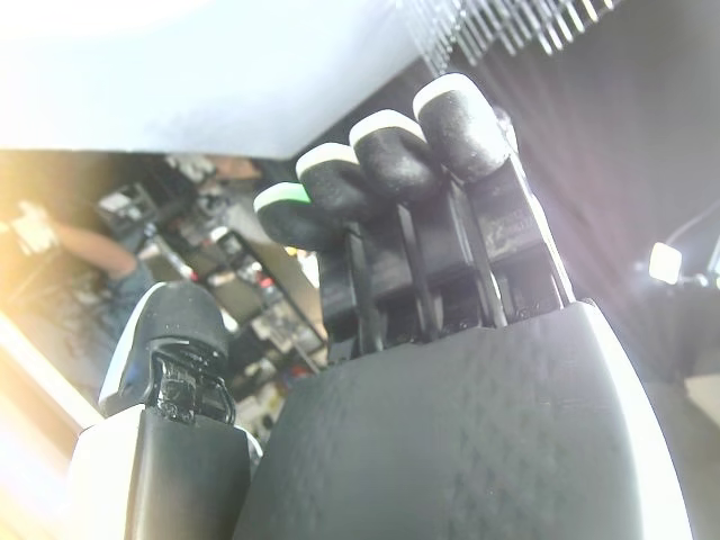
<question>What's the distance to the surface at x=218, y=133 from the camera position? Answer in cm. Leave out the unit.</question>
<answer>47.5</answer>
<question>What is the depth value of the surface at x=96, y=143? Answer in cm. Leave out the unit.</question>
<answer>31.6</answer>
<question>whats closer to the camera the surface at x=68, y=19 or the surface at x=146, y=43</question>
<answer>surface at x=68, y=19</answer>
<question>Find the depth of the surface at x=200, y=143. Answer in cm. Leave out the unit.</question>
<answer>46.6</answer>
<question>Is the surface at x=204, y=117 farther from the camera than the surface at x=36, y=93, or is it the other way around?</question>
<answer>surface at x=204, y=117</answer>
